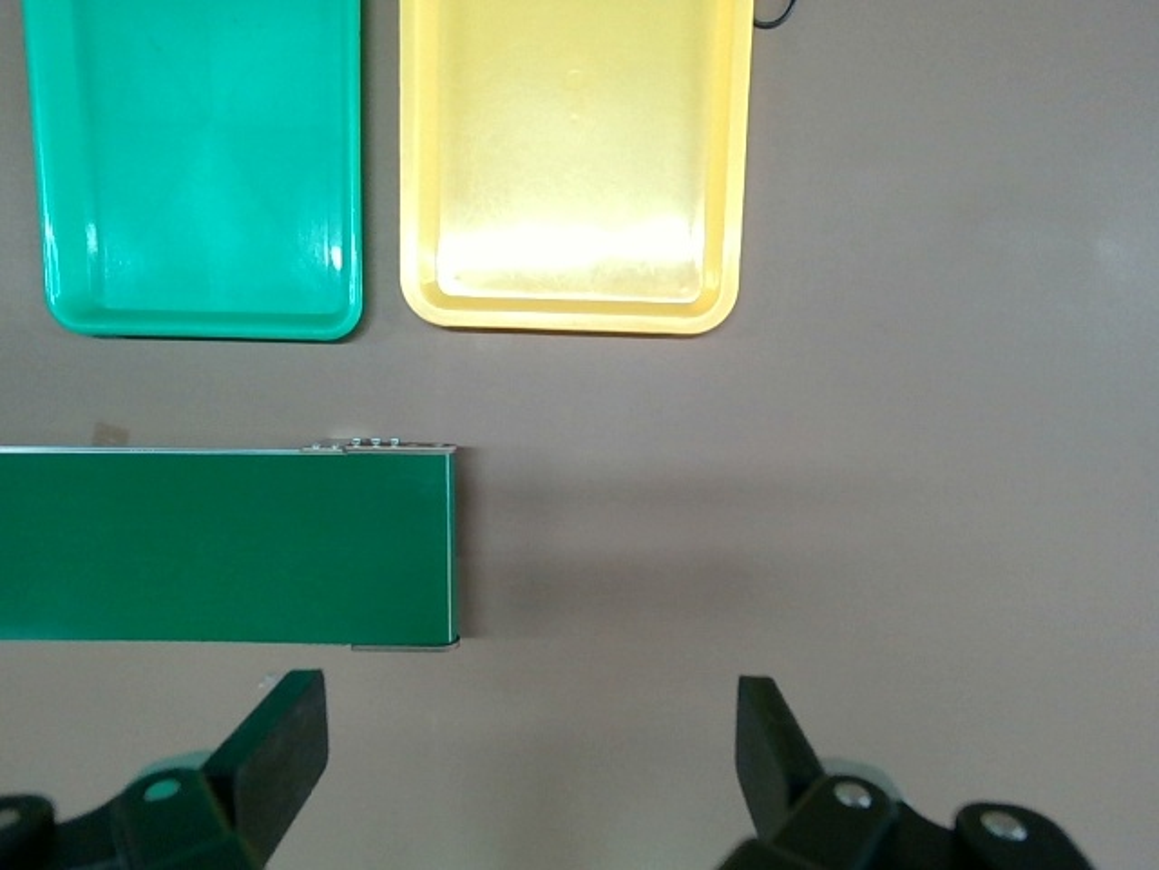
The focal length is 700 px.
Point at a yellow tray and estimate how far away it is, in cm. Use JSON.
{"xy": [573, 144], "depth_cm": 55.8}
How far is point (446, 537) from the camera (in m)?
0.536
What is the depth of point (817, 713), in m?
0.620
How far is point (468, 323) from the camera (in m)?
0.554
